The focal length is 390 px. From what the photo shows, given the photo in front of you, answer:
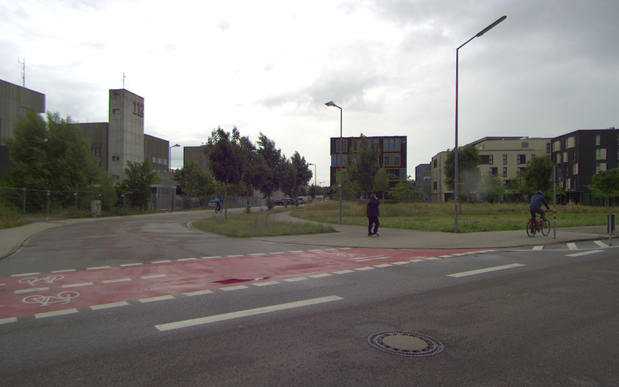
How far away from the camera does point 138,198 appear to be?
3924cm

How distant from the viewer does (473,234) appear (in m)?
16.7

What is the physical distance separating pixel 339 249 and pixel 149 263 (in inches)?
214

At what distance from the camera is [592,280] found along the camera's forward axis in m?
7.82

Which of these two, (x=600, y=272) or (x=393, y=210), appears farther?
(x=393, y=210)

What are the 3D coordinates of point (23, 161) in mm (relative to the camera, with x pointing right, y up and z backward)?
(-22351, 2432, -29377)

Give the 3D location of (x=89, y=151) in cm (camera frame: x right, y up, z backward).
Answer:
(-2029, 375, -3505)

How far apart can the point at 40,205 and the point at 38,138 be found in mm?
5199

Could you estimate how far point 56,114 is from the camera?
33887 mm

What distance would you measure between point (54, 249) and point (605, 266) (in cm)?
1426

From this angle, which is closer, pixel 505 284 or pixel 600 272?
pixel 505 284

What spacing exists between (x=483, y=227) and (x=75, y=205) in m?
30.2

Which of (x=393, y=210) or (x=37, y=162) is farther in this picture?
(x=393, y=210)

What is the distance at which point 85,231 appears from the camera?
16.8 m

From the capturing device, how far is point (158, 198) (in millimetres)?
52172

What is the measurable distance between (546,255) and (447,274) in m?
4.92

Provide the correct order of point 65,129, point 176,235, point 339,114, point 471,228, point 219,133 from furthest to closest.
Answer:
point 65,129
point 219,133
point 339,114
point 471,228
point 176,235

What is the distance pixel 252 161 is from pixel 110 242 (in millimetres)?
24463

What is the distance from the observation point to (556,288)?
22.7ft

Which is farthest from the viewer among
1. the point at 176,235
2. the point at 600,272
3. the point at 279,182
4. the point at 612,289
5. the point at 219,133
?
the point at 279,182

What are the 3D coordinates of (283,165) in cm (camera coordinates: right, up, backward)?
(-332, 332, -4884)

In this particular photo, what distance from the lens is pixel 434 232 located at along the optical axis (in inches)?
679

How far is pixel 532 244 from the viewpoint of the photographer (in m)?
14.1
